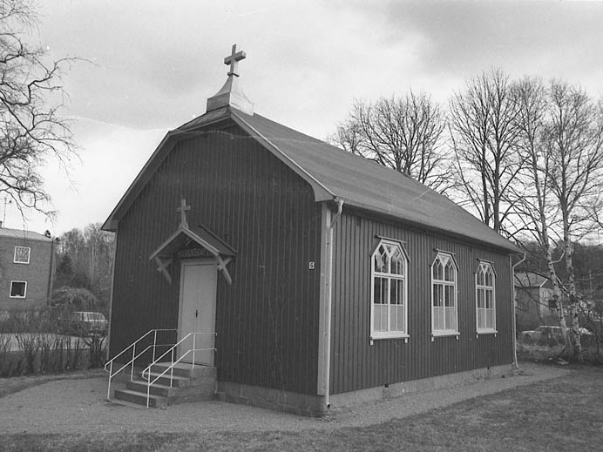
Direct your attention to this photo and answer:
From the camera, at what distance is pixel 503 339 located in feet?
55.1

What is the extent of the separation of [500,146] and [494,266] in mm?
11931

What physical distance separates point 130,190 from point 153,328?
3361 millimetres

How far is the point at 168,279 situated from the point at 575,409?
28.2 feet

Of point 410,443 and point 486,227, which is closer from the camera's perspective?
point 410,443

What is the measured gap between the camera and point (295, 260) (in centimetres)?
1010

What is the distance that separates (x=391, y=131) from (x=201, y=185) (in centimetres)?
2193

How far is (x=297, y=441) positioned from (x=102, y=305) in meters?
17.3

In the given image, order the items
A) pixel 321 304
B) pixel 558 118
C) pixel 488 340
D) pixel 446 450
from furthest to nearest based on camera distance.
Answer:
pixel 558 118 > pixel 488 340 > pixel 321 304 > pixel 446 450

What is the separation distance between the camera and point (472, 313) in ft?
48.8

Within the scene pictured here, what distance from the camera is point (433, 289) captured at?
13.1 metres

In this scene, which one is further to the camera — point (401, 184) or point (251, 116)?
point (401, 184)

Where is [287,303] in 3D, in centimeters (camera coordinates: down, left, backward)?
(140, 24, -1006)

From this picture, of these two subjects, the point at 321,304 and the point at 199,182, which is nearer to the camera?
the point at 321,304

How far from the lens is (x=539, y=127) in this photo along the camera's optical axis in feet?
76.1

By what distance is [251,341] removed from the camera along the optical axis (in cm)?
1044

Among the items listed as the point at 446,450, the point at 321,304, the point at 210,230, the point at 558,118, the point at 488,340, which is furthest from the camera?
the point at 558,118

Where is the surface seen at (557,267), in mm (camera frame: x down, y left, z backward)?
(2107, -12884, -27864)

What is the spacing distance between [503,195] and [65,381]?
20.2 meters

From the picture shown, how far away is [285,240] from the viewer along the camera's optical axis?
10331 millimetres

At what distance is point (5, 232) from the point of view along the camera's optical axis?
3716 cm

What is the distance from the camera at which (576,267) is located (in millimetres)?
24931

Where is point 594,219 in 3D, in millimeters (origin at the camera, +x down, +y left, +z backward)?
(-234, -11241, -21192)
